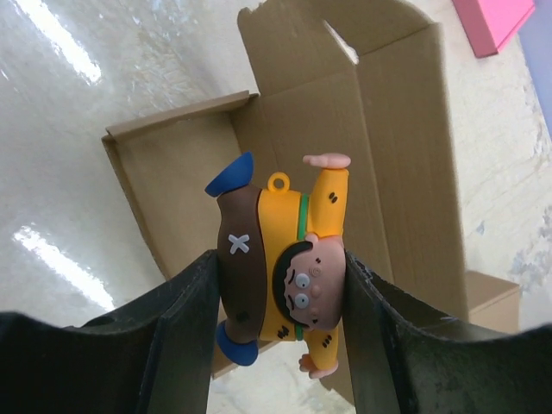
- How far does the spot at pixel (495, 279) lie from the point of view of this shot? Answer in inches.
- The spot at pixel (495, 279) appears at a camera distance of 15.8 in.
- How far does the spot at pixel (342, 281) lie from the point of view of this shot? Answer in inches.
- The spot at pixel (342, 281) appears at a camera distance of 4.7 in.
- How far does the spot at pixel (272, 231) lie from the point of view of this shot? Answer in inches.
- The spot at pixel (272, 231) appears at a camera distance of 4.8 in.
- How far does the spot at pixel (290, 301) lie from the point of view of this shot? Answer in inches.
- The spot at pixel (290, 301) appears at a camera distance of 4.9 in.
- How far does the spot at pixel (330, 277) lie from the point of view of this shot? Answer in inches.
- The spot at pixel (330, 277) appears at a camera distance of 4.7 in.
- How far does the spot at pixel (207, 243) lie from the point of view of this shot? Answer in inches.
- The spot at pixel (207, 243) appears at a camera distance of 10.9 in.
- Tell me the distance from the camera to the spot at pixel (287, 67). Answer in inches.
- The range from the camera to the spot at pixel (287, 67) is 7.1 in.
